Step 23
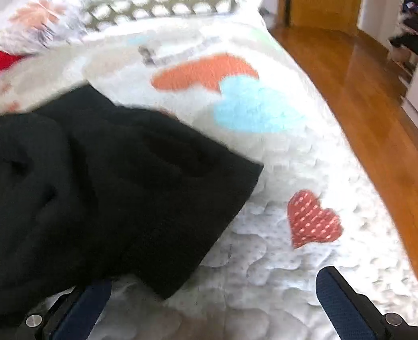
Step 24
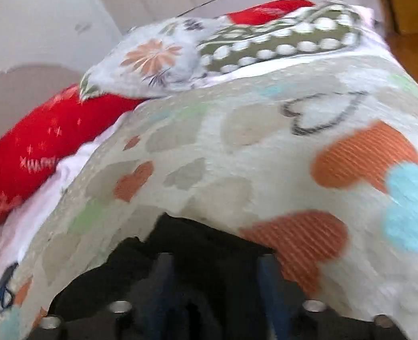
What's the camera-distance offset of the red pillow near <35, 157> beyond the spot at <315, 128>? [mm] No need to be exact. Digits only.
432
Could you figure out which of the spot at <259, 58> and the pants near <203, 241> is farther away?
spot at <259, 58>
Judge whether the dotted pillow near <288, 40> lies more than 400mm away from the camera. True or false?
True
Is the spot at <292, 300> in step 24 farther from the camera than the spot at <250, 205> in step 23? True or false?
False
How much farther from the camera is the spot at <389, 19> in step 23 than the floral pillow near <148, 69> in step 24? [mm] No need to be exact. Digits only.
918
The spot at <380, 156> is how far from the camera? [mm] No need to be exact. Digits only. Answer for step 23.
899
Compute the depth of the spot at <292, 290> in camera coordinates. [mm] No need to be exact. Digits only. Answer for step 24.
79
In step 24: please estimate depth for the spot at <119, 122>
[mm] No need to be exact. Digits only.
741
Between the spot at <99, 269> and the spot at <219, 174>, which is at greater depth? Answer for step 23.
spot at <219, 174>
